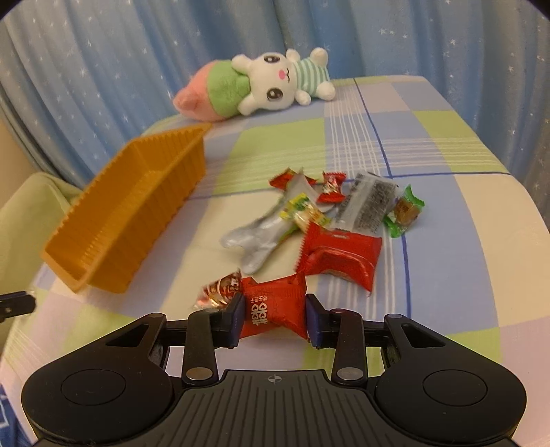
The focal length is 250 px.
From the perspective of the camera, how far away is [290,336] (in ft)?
0.583

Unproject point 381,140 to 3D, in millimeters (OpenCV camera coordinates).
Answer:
(139, -128, 298)

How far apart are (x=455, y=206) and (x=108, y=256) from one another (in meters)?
0.344

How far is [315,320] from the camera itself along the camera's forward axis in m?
0.098

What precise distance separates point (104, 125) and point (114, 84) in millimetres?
188

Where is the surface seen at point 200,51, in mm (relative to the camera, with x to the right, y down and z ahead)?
(-215, -541, 577)

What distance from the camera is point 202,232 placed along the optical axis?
280mm

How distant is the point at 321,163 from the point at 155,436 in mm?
305

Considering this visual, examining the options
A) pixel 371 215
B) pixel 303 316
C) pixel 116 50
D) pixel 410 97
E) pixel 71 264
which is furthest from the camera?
pixel 116 50

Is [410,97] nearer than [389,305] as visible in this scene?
No

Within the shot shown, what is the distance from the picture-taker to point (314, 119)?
0.386m

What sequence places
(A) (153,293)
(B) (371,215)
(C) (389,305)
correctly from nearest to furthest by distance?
(C) (389,305)
(B) (371,215)
(A) (153,293)

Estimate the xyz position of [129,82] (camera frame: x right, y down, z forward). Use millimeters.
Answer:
(-489, -528, 648)

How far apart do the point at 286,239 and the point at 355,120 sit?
0.786 feet

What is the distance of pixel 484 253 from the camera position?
6.41 inches

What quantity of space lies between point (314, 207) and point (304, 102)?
1.000 ft

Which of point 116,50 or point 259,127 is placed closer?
point 259,127

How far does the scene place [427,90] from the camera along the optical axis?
1.241 feet

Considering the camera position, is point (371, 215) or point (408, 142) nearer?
point (371, 215)

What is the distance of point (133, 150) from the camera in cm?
39.8

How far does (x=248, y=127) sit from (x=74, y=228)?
1.143 feet

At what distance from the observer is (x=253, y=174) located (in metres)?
0.325

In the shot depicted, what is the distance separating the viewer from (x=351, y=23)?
1.470 feet
